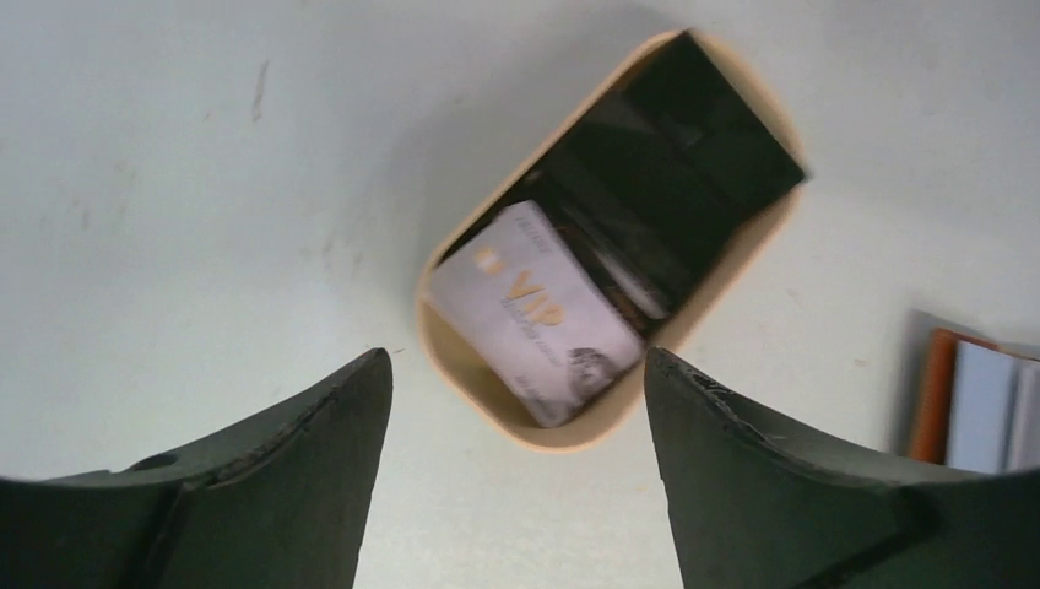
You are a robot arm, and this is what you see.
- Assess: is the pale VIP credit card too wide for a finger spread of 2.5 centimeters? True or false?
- True.
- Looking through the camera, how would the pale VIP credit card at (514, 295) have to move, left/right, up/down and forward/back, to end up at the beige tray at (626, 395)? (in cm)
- 4.7 centimeters to the right / 4.2 centimeters down / 0.0 centimeters back.
